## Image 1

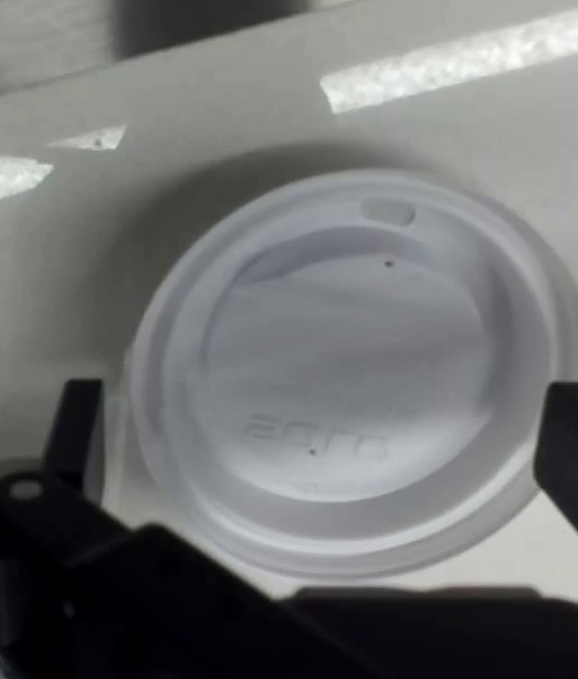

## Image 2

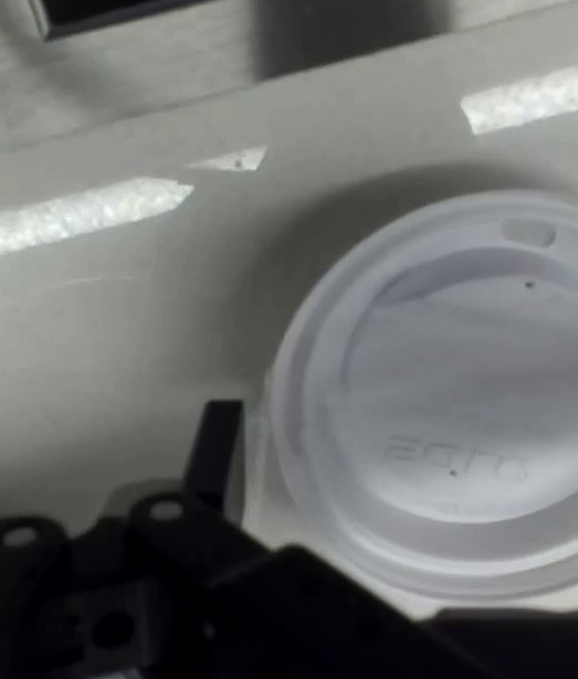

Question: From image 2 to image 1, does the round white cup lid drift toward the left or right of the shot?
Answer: Left.

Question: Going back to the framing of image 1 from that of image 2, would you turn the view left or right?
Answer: Right.

